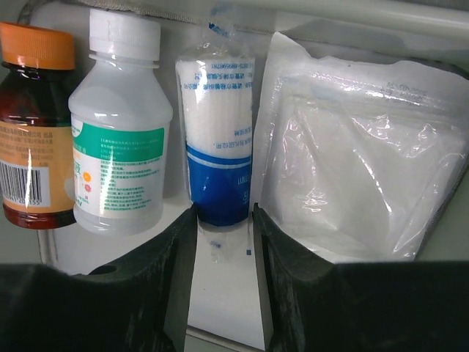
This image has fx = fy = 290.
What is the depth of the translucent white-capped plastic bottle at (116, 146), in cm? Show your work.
True span: about 9.9 cm
Edges: (107, 234), (130, 15)
Span in pixels = sqrt((130 - 107)^2 + (234 - 15)^2) = 220 px
Distance from the camera = focal length * true span / span in pixels = 290 * 9.9 / 220 = 13.1 cm
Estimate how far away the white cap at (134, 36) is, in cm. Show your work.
True span: about 2.7 cm
Edges: (90, 30), (159, 40)
Span in pixels = sqrt((159 - 90)^2 + (40 - 30)^2) = 70 px
Distance from the camera = focal length * true span / span in pixels = 290 * 2.7 / 70 = 11.2 cm
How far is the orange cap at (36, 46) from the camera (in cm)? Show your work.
True span: about 1.7 cm
Edges: (34, 66), (39, 28)
Span in pixels = sqrt((39 - 34)^2 + (66 - 28)^2) = 38 px
Distance from the camera = focal length * true span / span in pixels = 290 * 1.7 / 38 = 13.0 cm
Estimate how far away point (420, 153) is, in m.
0.12
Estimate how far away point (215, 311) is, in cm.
20.4
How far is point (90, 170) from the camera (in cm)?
13.0
